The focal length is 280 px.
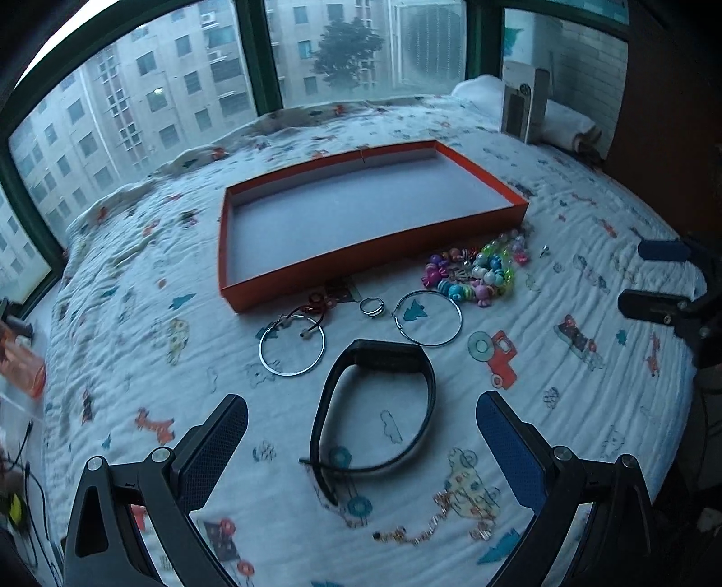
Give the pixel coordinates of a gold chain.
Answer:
(433, 528)

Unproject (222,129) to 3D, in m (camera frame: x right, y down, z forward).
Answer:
(-0.292, -0.386, 0.431)

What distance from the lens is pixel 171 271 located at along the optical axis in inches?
10.17

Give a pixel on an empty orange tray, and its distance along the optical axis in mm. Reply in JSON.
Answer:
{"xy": [479, 178], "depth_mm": 292}

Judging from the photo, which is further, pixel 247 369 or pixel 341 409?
pixel 247 369

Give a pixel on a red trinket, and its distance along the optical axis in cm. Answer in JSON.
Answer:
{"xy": [318, 304], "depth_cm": 21.2}

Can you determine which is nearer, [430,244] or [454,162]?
[430,244]

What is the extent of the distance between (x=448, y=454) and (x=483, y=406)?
0.06 metres

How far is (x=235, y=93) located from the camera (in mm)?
388

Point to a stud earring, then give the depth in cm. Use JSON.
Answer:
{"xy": [545, 250], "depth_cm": 22.7}

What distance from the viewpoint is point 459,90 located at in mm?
530

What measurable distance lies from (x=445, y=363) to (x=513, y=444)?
0.339ft

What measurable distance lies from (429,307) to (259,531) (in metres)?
0.19

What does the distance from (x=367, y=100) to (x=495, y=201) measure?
46.8 cm

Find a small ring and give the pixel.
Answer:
(372, 307)

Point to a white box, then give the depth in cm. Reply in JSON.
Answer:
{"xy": [524, 101], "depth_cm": 34.6}

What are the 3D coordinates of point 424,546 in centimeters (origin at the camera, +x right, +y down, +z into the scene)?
(3.4, 12.6, 10.8)

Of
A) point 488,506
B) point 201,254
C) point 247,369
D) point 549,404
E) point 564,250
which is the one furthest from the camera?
point 201,254

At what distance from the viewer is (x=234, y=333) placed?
0.667ft

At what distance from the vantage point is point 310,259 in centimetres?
19.8

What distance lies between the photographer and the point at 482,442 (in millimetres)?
141

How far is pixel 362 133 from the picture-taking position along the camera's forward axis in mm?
433

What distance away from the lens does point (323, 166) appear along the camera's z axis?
12.73 inches
